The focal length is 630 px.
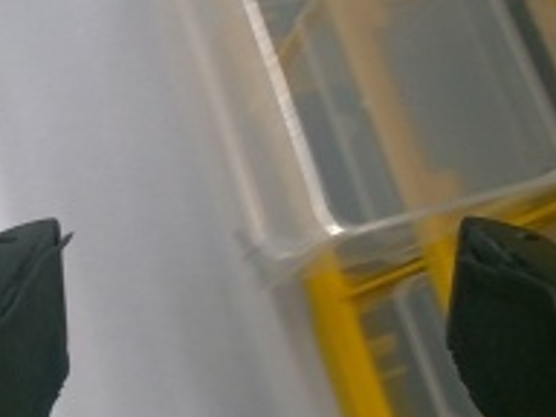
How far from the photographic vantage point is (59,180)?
31.5cm

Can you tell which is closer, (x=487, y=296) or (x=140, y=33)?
(x=487, y=296)

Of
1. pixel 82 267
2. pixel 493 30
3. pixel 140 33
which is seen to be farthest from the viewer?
pixel 140 33

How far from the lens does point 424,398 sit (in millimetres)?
273

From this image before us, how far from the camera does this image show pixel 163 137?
0.341 meters

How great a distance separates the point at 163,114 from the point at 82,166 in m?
0.054

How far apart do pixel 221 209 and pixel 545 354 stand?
0.873 ft

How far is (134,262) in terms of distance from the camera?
315mm

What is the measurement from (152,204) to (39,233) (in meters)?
0.243

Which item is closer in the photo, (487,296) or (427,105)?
(487,296)

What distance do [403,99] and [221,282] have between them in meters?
0.145

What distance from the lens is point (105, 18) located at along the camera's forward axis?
0.351m

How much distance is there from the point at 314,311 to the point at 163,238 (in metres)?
0.087

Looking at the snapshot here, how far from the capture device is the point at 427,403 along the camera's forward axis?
272 mm

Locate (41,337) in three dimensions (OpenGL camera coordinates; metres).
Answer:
(-0.031, -0.017, -0.080)

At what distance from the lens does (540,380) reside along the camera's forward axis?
0.082 meters

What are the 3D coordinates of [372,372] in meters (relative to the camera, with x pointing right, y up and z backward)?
(0.044, -0.079, -0.310)

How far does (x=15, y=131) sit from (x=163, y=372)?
0.478ft

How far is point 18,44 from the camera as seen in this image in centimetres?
33.1

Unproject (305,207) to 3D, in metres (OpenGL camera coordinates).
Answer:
(0.006, 0.000, -0.140)

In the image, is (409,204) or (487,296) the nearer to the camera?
(487,296)

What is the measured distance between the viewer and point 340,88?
26.2 centimetres

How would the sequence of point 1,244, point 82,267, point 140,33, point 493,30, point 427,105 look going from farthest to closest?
point 140,33 → point 82,267 → point 427,105 → point 493,30 → point 1,244
